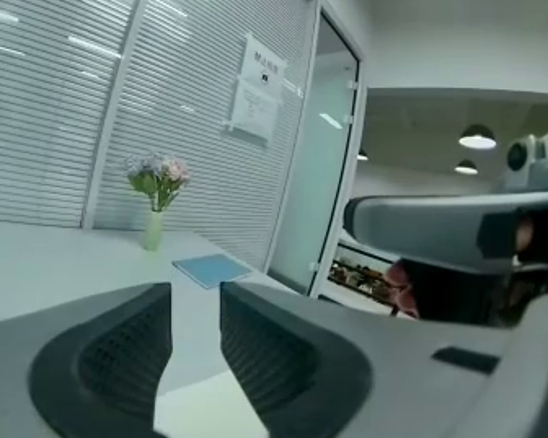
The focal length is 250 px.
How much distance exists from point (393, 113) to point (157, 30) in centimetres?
569.5

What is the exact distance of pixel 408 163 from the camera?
5.475 m

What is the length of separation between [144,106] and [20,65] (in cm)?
43.1

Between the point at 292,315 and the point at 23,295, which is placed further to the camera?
the point at 23,295

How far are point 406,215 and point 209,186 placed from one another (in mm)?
1001

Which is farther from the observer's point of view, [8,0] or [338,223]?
[338,223]

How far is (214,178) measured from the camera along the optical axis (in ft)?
3.467

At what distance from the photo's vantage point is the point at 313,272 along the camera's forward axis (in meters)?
2.273

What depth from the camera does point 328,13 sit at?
55.88 inches

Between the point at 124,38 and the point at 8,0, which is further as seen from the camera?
the point at 124,38

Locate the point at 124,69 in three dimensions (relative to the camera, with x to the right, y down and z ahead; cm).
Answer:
(-46.5, -48.1, 58.7)

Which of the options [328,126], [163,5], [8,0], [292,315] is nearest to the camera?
[292,315]

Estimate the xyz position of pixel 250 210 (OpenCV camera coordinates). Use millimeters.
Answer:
(-122, -41, 1318)

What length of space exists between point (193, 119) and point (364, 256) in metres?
2.053

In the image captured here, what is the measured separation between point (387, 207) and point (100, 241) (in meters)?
0.771

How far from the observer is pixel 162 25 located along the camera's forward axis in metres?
0.634

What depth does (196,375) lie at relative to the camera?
34.9 centimetres

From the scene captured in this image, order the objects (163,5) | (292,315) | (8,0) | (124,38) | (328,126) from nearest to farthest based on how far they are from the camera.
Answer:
(292,315) → (8,0) → (124,38) → (163,5) → (328,126)

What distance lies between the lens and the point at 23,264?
1.191ft

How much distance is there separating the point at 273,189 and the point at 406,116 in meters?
5.201

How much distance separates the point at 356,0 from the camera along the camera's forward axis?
1.722m

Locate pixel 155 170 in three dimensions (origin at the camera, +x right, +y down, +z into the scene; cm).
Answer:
(-32.5, -12.9, 61.8)

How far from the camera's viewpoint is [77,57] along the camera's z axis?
1.513 ft
